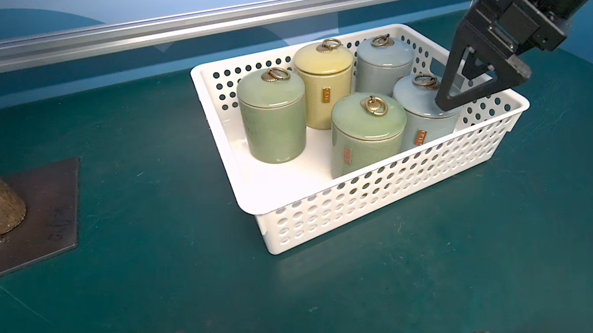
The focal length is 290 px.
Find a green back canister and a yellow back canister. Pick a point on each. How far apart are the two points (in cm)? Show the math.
Green back canister: pixel (272, 122), depth ≈ 32.8 cm
Yellow back canister: pixel (324, 90), depth ≈ 37.6 cm
Difference in the image plane ≈ 7.4 cm
Depth difference = 37.6 − 32.8 = 4.8 cm
Distance = √(difference in the image plane² + depth difference²) = √(7.4² + 4.8²) = 8.8 cm
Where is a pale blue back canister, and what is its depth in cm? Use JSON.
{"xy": [384, 66], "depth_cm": 37.5}
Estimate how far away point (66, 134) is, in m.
0.401
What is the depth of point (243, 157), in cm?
36.9
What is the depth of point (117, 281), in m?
0.268
